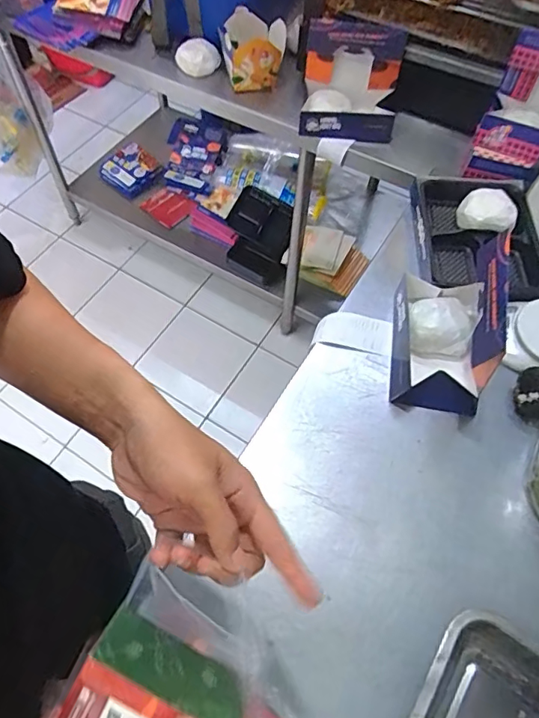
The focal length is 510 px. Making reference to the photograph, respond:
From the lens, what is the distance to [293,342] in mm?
1680

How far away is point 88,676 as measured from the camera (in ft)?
1.114

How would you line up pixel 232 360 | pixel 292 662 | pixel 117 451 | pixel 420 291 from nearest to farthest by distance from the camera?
pixel 117 451 < pixel 292 662 < pixel 420 291 < pixel 232 360

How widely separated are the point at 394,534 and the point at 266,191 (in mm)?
1229

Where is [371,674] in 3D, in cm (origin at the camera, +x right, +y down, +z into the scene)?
(10.5, 32.5, 55.3)

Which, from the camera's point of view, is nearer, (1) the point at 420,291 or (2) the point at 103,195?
(1) the point at 420,291

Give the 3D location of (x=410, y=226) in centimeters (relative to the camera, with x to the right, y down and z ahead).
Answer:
(22.9, -21.6, 82.4)

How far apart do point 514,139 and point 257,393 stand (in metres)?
1.083

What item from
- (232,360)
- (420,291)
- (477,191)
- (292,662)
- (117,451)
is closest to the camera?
(117,451)

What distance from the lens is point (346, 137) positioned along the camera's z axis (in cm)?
95.5

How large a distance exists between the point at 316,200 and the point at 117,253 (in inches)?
30.43

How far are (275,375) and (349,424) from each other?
3.323 ft

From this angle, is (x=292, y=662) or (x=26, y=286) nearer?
(x=26, y=286)

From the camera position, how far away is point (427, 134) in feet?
3.153

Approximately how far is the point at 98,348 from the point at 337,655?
0.416 m

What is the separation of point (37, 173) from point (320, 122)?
3.908 feet

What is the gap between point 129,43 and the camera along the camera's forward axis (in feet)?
3.620

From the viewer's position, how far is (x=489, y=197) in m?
0.798

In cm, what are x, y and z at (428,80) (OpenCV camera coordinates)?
(29.9, -52.5, 93.7)

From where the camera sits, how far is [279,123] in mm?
980

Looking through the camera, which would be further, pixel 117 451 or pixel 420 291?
pixel 420 291

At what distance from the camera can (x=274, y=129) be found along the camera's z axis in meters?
1.012

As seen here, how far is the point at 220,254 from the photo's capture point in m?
1.620
